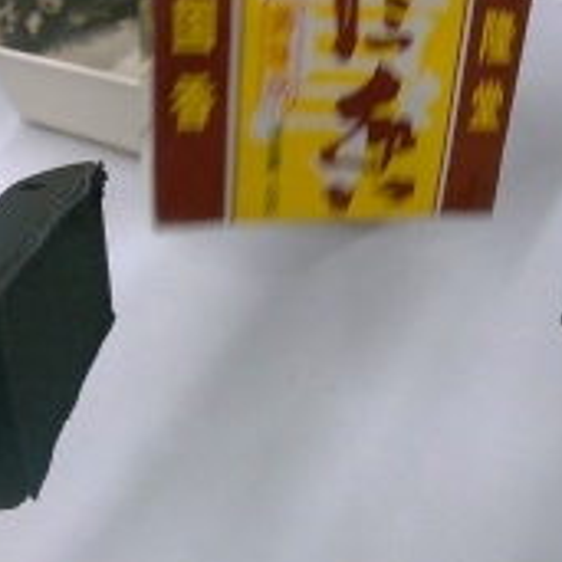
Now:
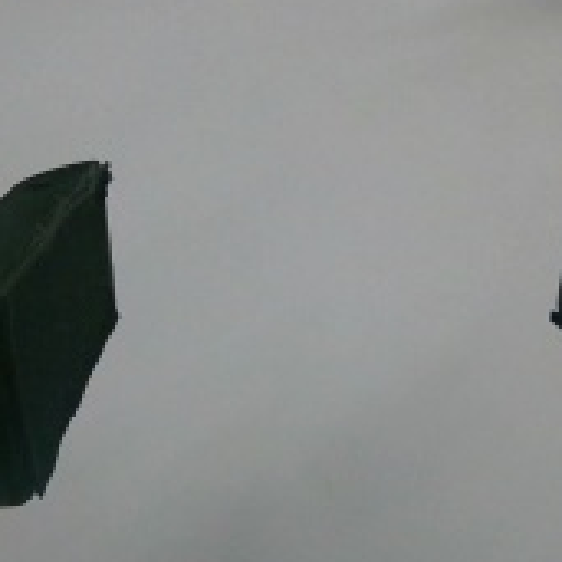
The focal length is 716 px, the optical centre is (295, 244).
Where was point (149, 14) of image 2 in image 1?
out of view
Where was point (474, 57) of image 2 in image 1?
out of view
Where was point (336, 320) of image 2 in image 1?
out of view
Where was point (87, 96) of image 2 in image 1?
out of view
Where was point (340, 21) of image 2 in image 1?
out of view
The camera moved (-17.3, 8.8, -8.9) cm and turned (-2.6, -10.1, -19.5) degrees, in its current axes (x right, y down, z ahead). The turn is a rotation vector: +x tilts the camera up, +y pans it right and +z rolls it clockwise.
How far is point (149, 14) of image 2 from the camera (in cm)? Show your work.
Match in image 1: out of view, so can't triangulate
Depth by eye ≈ 39.0 cm
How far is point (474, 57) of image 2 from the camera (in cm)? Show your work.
Match in image 1: out of view, so can't triangulate
Depth by eye ≈ 36.6 cm
